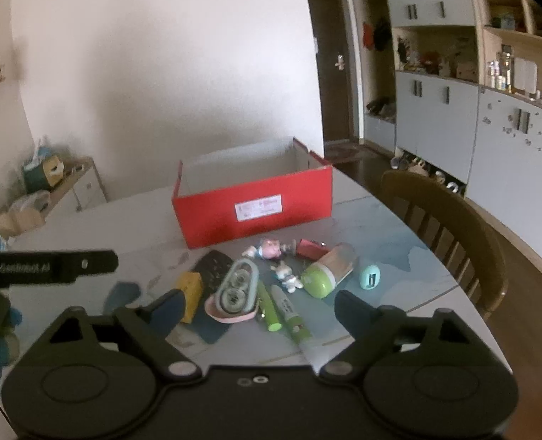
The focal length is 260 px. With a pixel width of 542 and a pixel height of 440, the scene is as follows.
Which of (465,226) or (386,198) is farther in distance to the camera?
(386,198)

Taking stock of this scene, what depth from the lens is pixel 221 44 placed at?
1.10 m

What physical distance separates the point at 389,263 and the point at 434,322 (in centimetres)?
34.2

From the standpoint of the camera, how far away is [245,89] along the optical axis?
125.1 centimetres

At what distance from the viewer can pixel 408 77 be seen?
197.3 cm

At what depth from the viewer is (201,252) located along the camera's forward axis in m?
0.47

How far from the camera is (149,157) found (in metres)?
1.29

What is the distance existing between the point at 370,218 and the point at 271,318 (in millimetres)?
295

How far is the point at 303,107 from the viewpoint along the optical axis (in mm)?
1370

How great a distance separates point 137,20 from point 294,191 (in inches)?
49.67

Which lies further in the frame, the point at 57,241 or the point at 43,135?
the point at 43,135

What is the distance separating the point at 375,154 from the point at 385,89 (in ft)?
2.88

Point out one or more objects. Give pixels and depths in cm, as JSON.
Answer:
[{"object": "green-capped bottle", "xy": [324, 273], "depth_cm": 33.0}, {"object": "low sideboard", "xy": [72, 188], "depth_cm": 93.3}, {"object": "yellow block", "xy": [191, 291], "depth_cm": 35.0}, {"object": "wooden chair", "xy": [444, 230], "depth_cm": 52.3}, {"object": "open red box", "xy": [253, 209], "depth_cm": 45.8}, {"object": "pig figurine", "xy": [269, 248], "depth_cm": 41.3}]

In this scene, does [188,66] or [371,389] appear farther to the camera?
[188,66]

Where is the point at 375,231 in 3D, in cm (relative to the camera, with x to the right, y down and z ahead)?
(19.3, 2.0, 45.9)

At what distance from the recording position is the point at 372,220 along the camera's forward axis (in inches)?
19.20

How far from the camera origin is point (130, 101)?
1.12m

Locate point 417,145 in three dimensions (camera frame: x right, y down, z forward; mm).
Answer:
(1411, -722, 2191)
